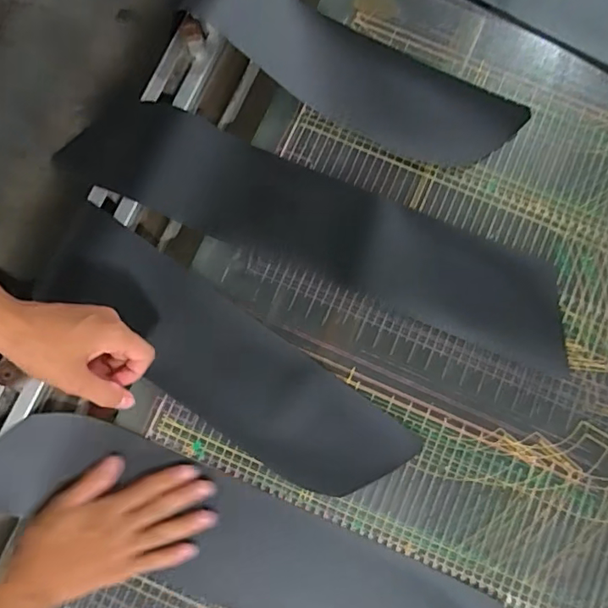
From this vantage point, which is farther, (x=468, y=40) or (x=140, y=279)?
(x=468, y=40)

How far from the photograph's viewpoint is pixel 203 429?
54.8 cm

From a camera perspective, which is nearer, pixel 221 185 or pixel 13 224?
pixel 221 185

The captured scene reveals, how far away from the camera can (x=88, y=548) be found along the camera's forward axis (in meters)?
0.495

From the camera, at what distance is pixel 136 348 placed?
1.585 feet

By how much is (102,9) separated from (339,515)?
1.433m

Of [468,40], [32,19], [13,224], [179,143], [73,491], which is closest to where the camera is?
[73,491]

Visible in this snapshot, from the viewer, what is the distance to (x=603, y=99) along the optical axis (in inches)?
24.82

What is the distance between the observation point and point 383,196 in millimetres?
596

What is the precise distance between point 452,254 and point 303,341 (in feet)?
0.624

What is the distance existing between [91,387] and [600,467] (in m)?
0.508

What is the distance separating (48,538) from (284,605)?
0.235 metres

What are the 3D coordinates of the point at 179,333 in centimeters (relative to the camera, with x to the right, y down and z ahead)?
(-13.1, 3.1, 56.1)

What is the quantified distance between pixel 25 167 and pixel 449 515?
51.95 inches

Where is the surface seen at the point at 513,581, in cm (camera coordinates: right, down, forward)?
(20.8, 27.6, 52.8)

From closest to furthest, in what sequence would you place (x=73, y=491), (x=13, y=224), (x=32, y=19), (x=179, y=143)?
(x=73, y=491)
(x=179, y=143)
(x=13, y=224)
(x=32, y=19)

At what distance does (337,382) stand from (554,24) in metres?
0.505

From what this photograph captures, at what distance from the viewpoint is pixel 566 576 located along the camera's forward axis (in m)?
0.529

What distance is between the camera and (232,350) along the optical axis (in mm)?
564

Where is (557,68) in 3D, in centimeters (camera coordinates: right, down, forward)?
(30.3, -28.2, 63.5)

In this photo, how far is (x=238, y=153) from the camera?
59.0cm

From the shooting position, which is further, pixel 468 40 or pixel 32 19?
pixel 32 19

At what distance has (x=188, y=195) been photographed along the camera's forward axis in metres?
0.571
